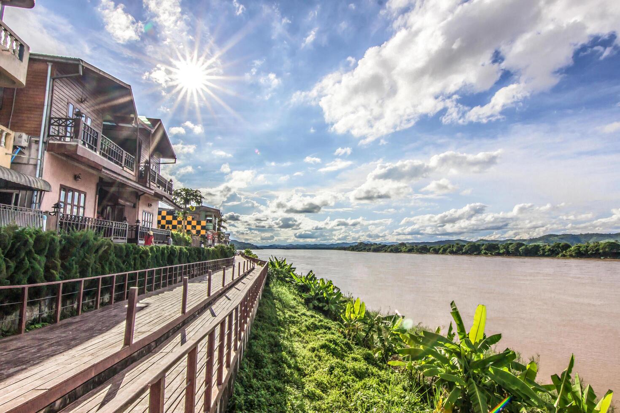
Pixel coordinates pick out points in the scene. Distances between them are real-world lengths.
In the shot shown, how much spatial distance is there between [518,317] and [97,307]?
18.0 metres

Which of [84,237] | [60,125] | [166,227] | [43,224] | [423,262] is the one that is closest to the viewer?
[84,237]

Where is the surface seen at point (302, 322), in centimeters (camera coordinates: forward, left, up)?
(1099, 27, -396)

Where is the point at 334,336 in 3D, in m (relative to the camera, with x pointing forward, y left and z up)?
(9.62, -0.73, -3.91)

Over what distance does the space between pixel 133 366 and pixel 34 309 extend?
3.02m

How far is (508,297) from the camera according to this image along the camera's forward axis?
2191 centimetres

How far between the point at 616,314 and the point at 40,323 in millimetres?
25137

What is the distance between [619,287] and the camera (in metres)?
28.1

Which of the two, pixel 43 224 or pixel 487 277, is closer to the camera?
pixel 43 224

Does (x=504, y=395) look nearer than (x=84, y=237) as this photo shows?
Yes

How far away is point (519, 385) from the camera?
15.4 ft

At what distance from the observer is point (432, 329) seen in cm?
1271

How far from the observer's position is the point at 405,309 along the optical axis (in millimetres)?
16906

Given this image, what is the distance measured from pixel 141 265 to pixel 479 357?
9.67 m

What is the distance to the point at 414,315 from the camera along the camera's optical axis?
15594mm

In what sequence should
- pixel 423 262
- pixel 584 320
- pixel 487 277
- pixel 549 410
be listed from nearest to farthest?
pixel 549 410, pixel 584 320, pixel 487 277, pixel 423 262

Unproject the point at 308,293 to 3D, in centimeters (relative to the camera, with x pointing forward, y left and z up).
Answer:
(1673, 10, -456)

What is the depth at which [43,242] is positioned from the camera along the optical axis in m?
6.36

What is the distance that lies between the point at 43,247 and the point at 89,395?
4.02 meters

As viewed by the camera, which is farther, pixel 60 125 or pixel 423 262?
pixel 423 262

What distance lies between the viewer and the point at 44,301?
249 inches

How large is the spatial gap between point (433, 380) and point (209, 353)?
6105 mm

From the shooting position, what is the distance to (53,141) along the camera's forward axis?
10.5 metres
